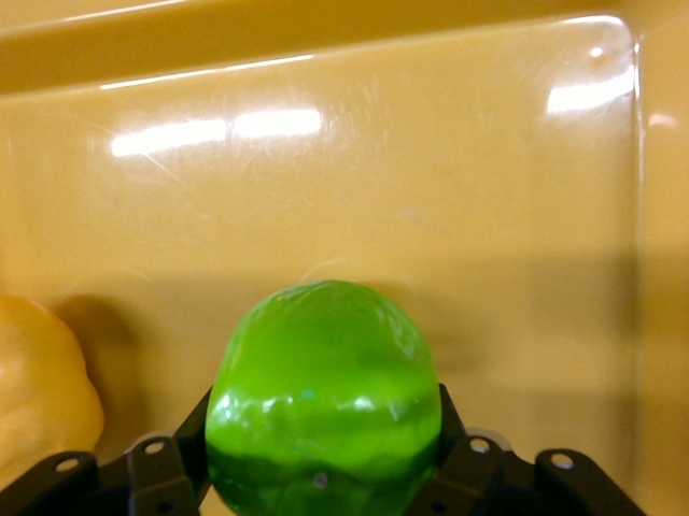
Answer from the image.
The image puts the point at [311, 249] at a depth of 174 mm.
The distance from the camera to the point at [200, 286] minus the distance to the point at [553, 66] comes out to 32 mm.
The front-to-back separation from the point at [82, 455] back to the point at [408, 153] is 58 mm.
The point at [309, 286] lies at roughly 134 mm from the camera.
As the crow flies, the point at [553, 66] to the point at [309, 286] is 119 mm.
